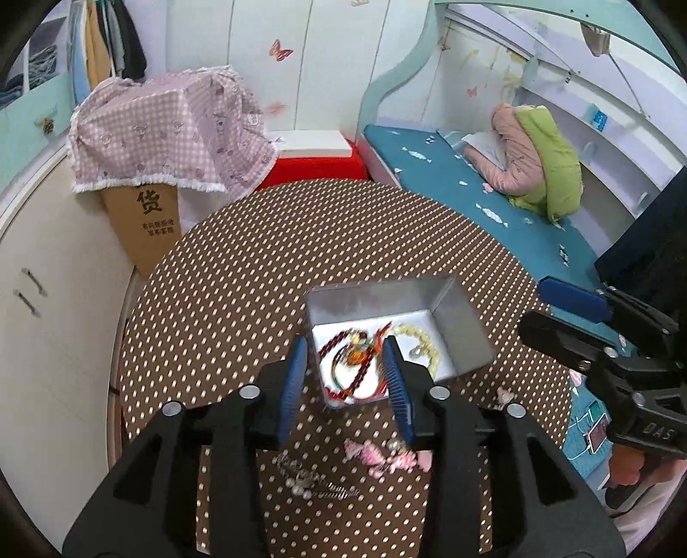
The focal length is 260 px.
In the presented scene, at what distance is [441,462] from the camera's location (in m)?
0.048

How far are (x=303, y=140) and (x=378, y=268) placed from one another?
1204 millimetres

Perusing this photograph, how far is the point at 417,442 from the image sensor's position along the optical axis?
0.062 m

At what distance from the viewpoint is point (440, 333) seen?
0.268m

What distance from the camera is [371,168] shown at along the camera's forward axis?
1.318 metres

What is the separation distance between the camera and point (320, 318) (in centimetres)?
24.3

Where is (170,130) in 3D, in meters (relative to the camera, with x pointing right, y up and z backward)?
(-0.521, 0.440, -0.577)

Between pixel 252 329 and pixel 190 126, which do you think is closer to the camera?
pixel 252 329

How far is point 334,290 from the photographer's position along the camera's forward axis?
211 mm

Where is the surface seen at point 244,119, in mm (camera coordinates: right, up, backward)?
(-457, 728, -1000)

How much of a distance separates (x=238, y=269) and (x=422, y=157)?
1.232 m

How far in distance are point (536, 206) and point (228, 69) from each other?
5.482 feet

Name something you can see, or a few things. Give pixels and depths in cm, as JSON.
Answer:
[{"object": "dotted tablecloth", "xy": [258, 258], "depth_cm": 30.7}, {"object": "pearl hair clip", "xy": [309, 479], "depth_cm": 16.6}, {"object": "tin", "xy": [462, 335], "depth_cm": 23.0}]

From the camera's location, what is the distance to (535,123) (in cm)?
89.9

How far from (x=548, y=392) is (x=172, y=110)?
1.033 m

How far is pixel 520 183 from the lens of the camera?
1023 mm

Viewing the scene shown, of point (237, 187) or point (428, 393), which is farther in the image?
point (237, 187)

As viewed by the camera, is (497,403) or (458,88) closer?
(497,403)
